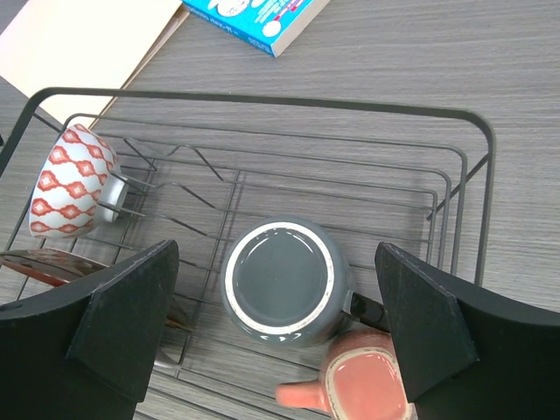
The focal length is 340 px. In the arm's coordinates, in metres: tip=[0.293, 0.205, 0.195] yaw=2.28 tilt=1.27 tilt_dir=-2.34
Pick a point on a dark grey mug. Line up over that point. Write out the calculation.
Dark grey mug: at (289, 293)
Going straight down, the gripper lands at: (306, 280)
Offset right in the picture ≈ -0.012 m
Offset up in the picture ≈ -0.007 m
Picture right, in the arm's axes = (cos(yaw), sin(yaw)) = (cos(2.28), sin(2.28)) = (-0.651, 0.759)
Picture up, in the arm's axes = (-sin(yaw), cos(yaw)) = (-0.759, -0.651)
Move = offset right × picture right + offset up × picture up = -0.012 × (-0.651, 0.759) + (-0.007) × (-0.759, -0.651) = (0.013, -0.005) m
New position = tip + move = (0.293, 0.205) + (0.013, -0.005) = (0.306, 0.200) m
Distance to move = √(0.013² + (-0.005)²) = 0.014 m
Lined up before moving (within 0.02 m)? 0.014 < 0.02, so yes
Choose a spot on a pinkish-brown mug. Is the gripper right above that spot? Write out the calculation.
Pinkish-brown mug: at (359, 385)
Going straight down, the gripper lands at: (306, 280)
Offset right in the picture ≈ 0.028 m
Offset up in the picture ≈ -0.057 m
Picture right, in the arm's axes = (cos(yaw), sin(yaw)) = (cos(2.28), sin(2.28)) = (-0.651, 0.759)
Picture up, in the arm's axes = (-sin(yaw), cos(yaw)) = (-0.759, -0.651)
Move = offset right × picture right + offset up × picture up = 0.028 × (-0.651, 0.759) + (-0.057) × (-0.759, -0.651) = (0.025, 0.058) m
New position = tip + move = (0.293, 0.205) + (0.025, 0.058) = (0.318, 0.263) m
Distance to move = √(0.025² + 0.058²) = 0.063 m
Lined up (within 0.02 m)? 0.063 ≥ 0.02, so no
